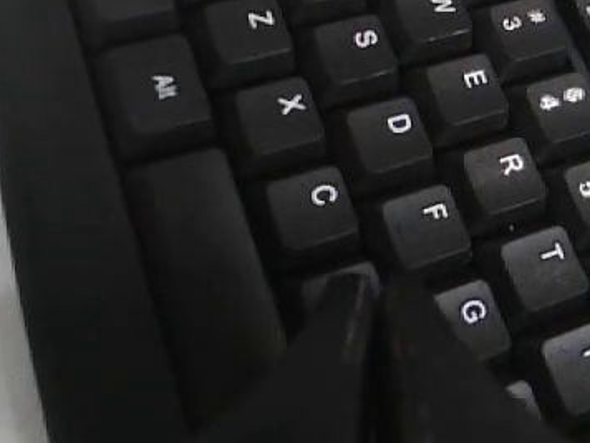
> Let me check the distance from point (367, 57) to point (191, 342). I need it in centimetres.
6.4 cm
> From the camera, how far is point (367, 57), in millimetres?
160 mm
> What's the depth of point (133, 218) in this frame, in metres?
0.149 m
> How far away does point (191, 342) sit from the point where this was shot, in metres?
0.141 m
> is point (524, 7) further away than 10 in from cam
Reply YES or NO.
NO
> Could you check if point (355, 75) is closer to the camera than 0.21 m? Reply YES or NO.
YES
